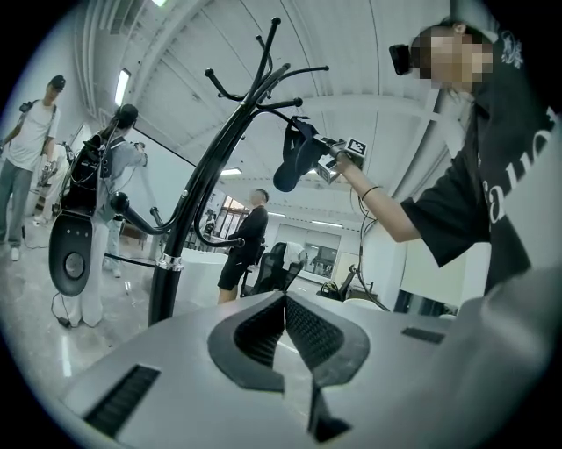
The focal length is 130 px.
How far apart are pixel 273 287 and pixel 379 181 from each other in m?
2.845

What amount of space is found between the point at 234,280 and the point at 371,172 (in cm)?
294.4

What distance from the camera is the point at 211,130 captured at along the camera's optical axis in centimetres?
230.7

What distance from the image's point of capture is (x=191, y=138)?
261.9cm

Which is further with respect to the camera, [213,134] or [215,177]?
[213,134]

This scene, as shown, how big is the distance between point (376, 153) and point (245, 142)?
2.535 meters

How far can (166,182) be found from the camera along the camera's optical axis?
1.208 meters

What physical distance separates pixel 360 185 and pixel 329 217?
426.3 cm

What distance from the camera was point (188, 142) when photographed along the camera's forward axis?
280.3 centimetres

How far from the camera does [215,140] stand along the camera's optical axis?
21.8cm

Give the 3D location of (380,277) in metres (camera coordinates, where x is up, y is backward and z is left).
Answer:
(-1.068, -2.234, -1.956)

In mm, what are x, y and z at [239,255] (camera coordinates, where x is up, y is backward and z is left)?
(-339, -1396, 486)

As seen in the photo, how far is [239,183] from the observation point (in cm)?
438.6

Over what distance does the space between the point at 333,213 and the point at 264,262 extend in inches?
142.94

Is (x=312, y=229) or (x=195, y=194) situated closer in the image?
(x=195, y=194)

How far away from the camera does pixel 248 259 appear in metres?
1.430

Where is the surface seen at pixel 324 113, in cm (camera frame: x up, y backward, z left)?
(155.8, -149.2, -56.9)

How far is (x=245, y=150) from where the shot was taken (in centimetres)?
278.4

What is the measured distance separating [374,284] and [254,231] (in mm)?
2780

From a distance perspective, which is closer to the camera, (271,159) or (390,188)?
(390,188)

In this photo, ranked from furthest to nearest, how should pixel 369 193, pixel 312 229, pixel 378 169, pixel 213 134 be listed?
1. pixel 312 229
2. pixel 213 134
3. pixel 378 169
4. pixel 369 193

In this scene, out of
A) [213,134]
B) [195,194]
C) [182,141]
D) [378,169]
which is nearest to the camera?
[195,194]

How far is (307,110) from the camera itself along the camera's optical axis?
4.534ft
